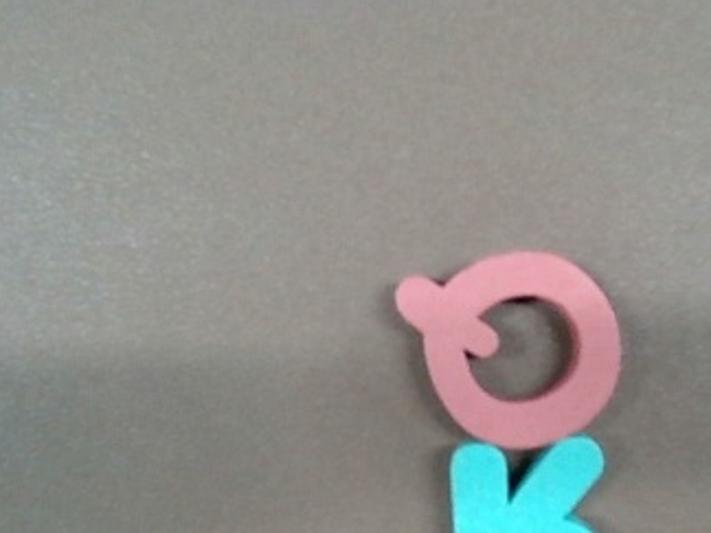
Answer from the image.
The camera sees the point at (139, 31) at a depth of 15.1 centimetres.
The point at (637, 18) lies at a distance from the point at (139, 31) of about 8.2 centimetres.
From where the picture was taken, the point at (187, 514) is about 14.6 centimetres away.
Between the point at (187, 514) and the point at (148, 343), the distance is 3.0 centimetres.
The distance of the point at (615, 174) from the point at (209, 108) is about 6.8 centimetres.
